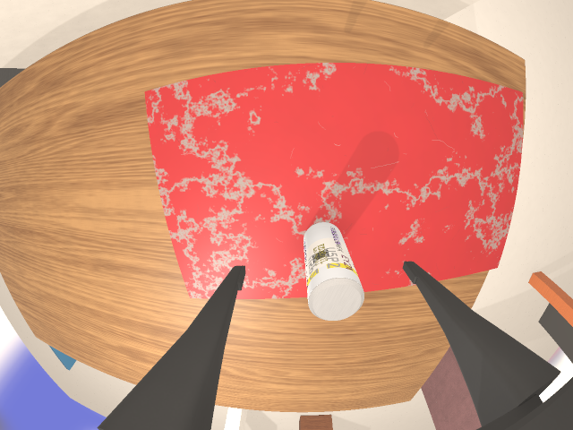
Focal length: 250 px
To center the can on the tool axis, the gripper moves 1.7 cm right and 5.2 cm down.
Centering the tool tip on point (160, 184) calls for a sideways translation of 19.9 cm left.
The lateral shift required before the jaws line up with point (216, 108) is 11.0 cm left.
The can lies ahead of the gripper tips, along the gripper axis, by 6.7 cm.
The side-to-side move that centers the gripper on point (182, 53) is 15.8 cm left.
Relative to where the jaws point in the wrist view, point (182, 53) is 17.7 cm up.
